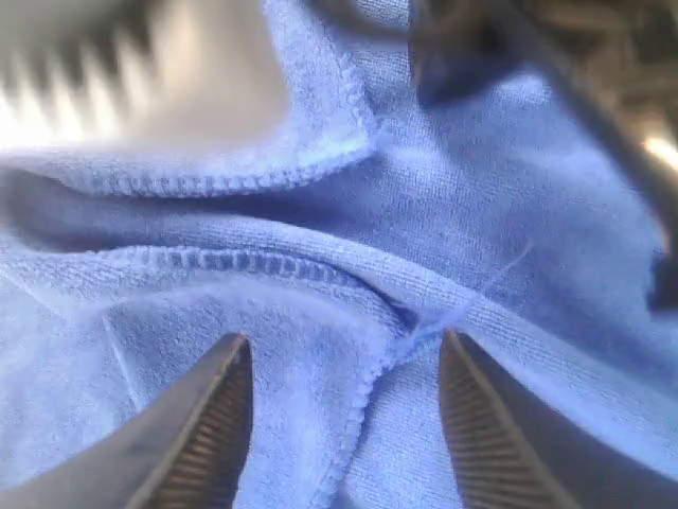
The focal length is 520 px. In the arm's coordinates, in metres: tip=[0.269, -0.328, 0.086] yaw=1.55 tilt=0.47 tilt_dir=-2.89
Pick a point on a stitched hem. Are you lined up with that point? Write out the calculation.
Stitched hem: at (364, 392)
Spot straight below the gripper: (363, 342)
Gap right in the image ≈ 0.000 m
Gap up in the image ≈ -0.016 m
Image right, in the arm's axes = (cos(yaw), sin(yaw)) = (cos(1.55), sin(1.55)) = (0.021, 1.000)
Image up, in the arm's axes = (-sin(yaw), cos(yaw)) = (-1.000, 0.021)
Move = gap right × image right + gap up × image up = 0.000 × (0.021, 1.000) + (-0.016) × (-1.000, 0.021) = (0.016, 0.000) m
Target = tip + move = (0.269, -0.328) + (0.016, 0.000) = (0.285, -0.328) m
Distance to move = √(0.016² + 0.000²) = 0.016 m
Lined up (within 0.02 m)? 0.016 < 0.02, so yes
